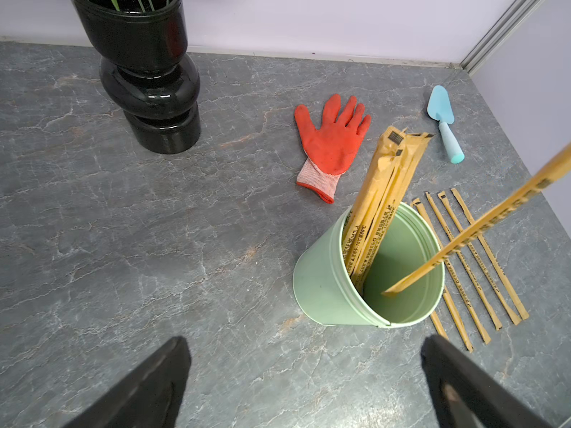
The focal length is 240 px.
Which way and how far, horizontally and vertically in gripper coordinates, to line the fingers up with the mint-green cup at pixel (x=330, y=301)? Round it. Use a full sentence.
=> The alignment correction needed for the mint-green cup at pixel (x=330, y=301) in the gripper's own frame is 3 centimeters right and 8 centimeters down.
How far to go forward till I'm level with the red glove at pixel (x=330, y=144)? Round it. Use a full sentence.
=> Moving straight along its axis, the tool tip reaches the level of the red glove at pixel (x=330, y=144) after 37 centimeters.
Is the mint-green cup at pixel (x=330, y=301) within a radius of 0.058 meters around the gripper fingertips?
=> No
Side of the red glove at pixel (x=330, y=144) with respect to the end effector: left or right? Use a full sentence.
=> In the photo, the red glove at pixel (x=330, y=144) is found to the right of the gripper.
